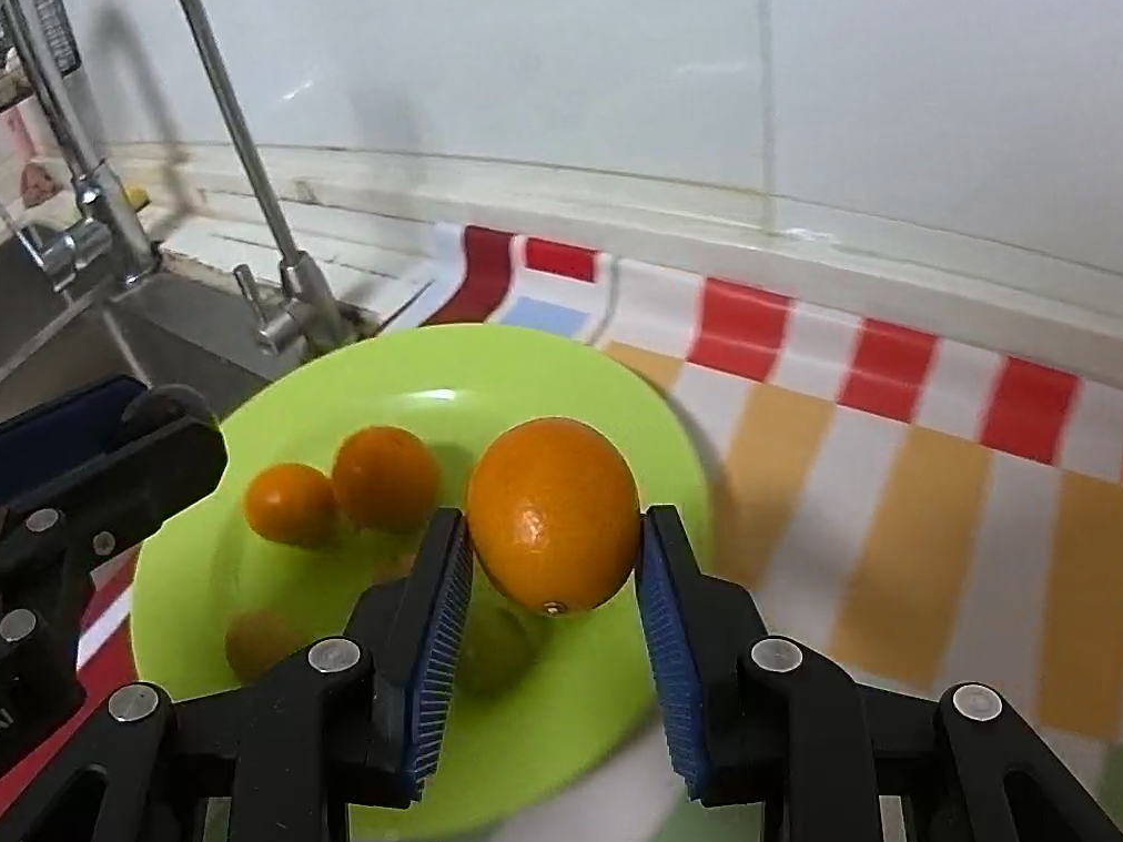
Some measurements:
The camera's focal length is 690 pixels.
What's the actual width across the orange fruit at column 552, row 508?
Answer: Close to 2.9 centimeters.
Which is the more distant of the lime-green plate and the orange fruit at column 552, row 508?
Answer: the lime-green plate
